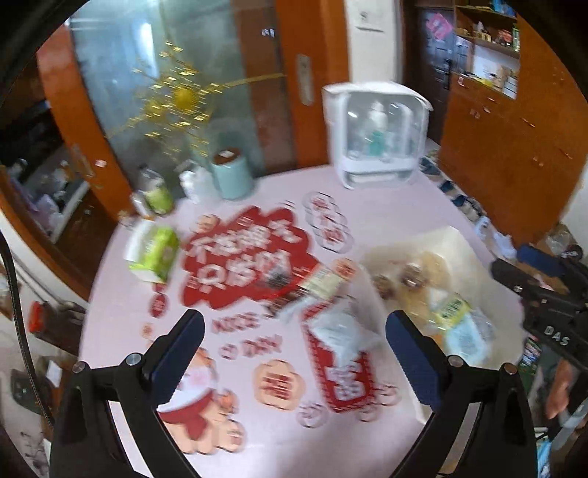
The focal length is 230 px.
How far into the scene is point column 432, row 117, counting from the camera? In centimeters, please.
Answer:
210.6 cm
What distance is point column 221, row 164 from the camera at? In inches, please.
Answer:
22.5 in
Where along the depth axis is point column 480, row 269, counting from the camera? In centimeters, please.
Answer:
32.7 cm
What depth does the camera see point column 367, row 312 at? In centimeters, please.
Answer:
39.8 cm
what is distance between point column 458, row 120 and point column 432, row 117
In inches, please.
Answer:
37.9 in
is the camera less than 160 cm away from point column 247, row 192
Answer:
Yes
